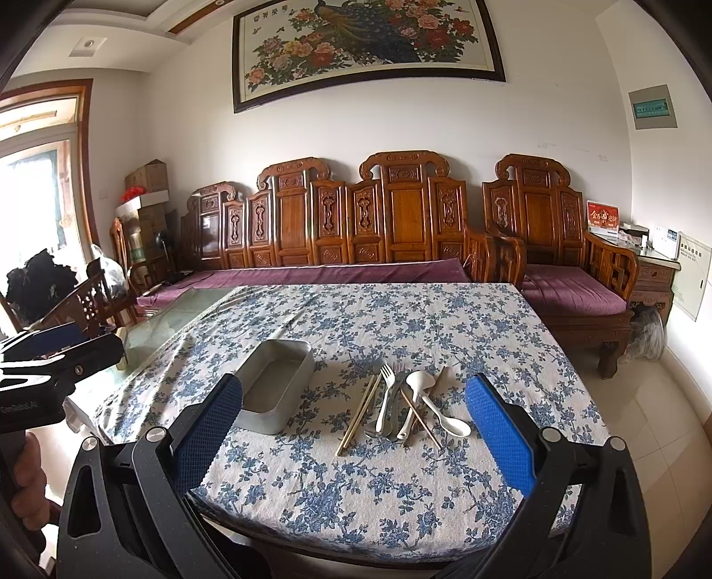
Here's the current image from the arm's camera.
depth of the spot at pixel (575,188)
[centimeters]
120 centimeters.
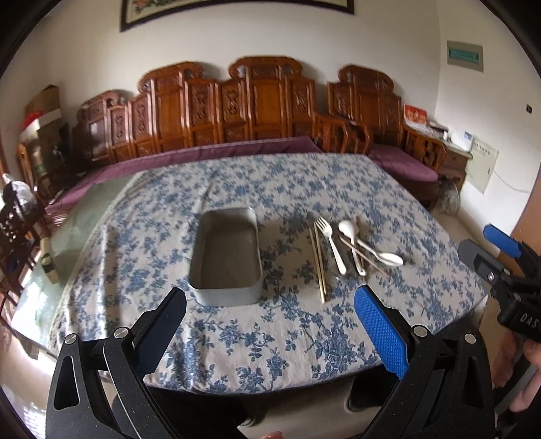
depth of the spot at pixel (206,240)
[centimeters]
45 centimeters.
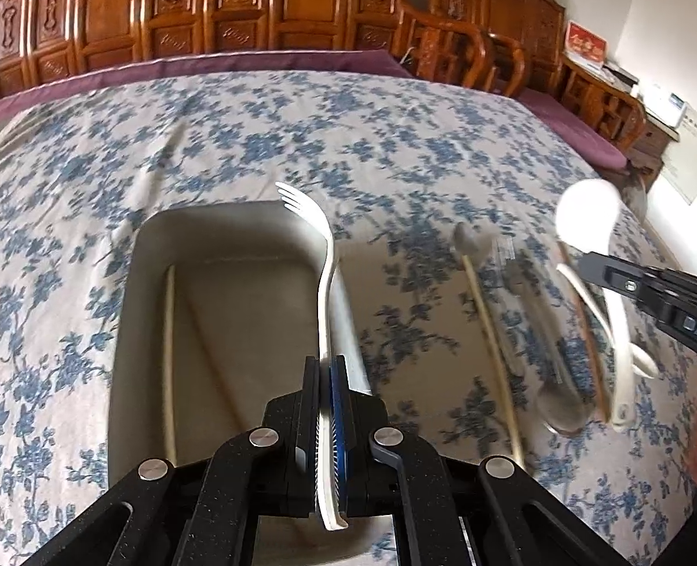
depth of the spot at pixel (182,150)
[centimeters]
35 centimeters.
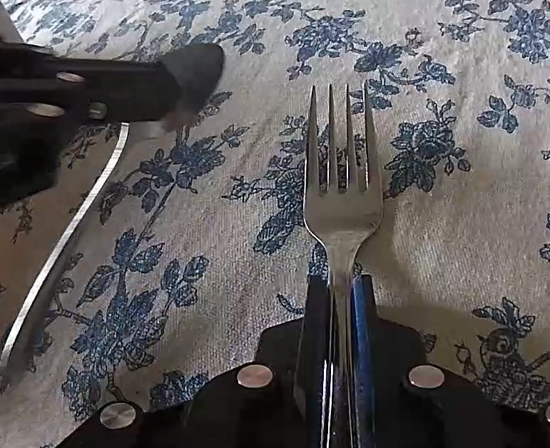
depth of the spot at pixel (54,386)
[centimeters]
13 centimeters.
